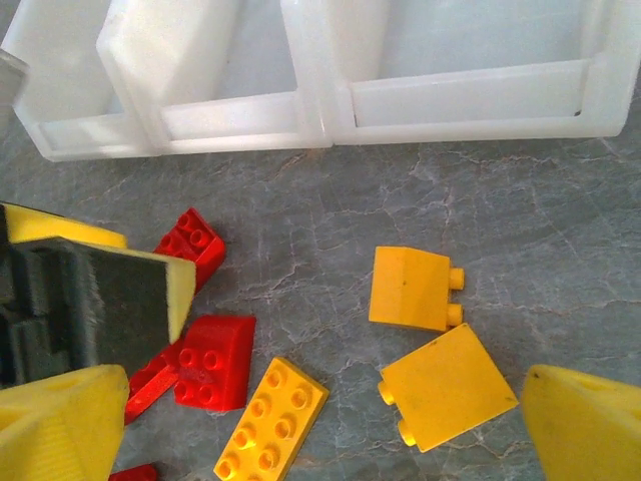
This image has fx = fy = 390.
teleop here, will the yellow brick located at x=413, y=280 fit between the pads at 0.05 meters open?
(1) No
(2) Yes
2
Along the viewing direction, how far away is the yellow brick located at x=413, y=280?
(1) 0.096 meters
(2) 0.161 meters
(3) 0.058 meters
(4) 0.035 meters
2
Depth reading at the yellow lego located at x=287, y=400?
(1) 0.185 meters
(2) 0.309 meters
1
